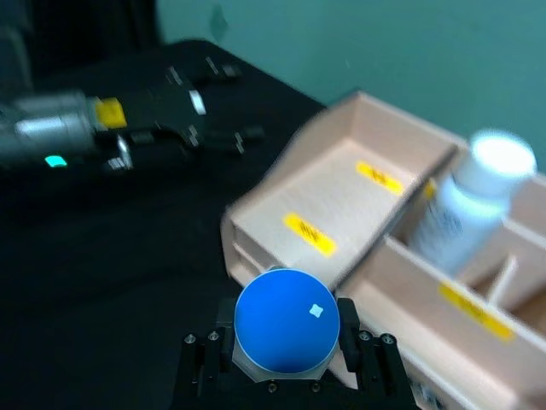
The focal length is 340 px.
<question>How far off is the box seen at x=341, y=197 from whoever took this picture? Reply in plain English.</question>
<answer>Its depth is about 31.1 cm.</answer>
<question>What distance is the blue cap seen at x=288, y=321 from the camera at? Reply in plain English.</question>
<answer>The camera is 15.1 cm from the blue cap seen at x=288, y=321.</answer>
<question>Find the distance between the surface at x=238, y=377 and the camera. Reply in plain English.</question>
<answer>Roughly 24.4 cm from the viewpoint.</answer>
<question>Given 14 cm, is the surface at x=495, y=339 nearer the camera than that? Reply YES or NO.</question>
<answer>NO.</answer>
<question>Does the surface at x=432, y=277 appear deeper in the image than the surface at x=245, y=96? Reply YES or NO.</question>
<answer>NO.</answer>
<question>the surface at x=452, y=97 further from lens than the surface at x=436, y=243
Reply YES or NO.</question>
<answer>YES.</answer>
